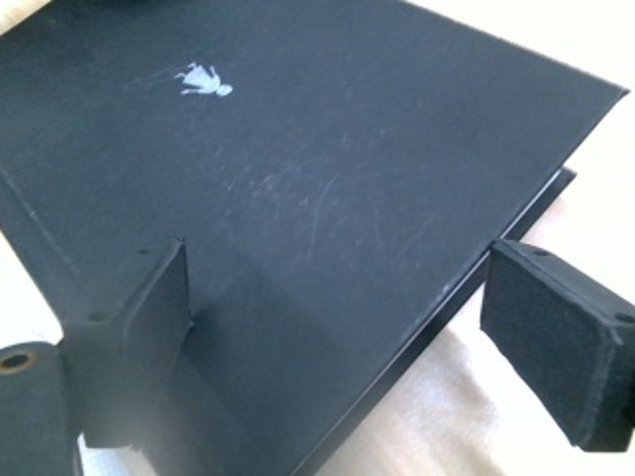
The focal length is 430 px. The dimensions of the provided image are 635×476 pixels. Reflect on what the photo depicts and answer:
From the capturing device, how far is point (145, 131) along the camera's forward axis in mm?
129

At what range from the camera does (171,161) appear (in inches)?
4.64

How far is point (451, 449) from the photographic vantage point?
0.387 feet

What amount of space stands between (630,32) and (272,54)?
0.142 m

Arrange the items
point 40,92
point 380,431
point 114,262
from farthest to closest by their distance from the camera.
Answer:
point 40,92 > point 380,431 > point 114,262

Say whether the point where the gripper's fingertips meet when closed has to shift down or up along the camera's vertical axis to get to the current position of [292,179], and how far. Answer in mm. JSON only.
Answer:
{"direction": "up", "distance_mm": 20}

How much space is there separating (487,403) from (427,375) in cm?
1.7

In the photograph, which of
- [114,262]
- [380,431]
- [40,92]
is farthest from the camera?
[40,92]

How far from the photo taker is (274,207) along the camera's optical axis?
103 mm

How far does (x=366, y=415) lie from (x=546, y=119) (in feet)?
0.277

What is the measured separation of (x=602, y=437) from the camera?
0.069 m

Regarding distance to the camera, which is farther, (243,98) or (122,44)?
(122,44)

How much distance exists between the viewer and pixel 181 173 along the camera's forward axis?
0.114 metres

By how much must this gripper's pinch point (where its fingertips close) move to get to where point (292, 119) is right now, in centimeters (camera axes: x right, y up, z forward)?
(-1.0, 3.8, 0.4)

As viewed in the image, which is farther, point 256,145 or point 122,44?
point 122,44

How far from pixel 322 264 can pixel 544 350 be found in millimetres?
51

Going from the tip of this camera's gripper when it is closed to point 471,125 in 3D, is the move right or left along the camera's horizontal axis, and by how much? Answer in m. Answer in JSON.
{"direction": "right", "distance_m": 0.032}

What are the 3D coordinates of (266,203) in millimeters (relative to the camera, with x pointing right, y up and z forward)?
(-12, 8, 104)

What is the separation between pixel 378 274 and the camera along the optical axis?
0.104 metres

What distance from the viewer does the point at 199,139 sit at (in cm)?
12.1

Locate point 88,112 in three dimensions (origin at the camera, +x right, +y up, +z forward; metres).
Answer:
(-0.078, 0.043, 0.143)

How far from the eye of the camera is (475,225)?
0.092m

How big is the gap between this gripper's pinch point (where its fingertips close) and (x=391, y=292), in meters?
0.019

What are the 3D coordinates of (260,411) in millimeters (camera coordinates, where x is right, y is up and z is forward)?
(-11, -32, 79)

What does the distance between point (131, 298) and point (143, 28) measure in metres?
0.142

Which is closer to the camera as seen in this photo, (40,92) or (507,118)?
(507,118)

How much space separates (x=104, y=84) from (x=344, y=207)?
11.0 centimetres
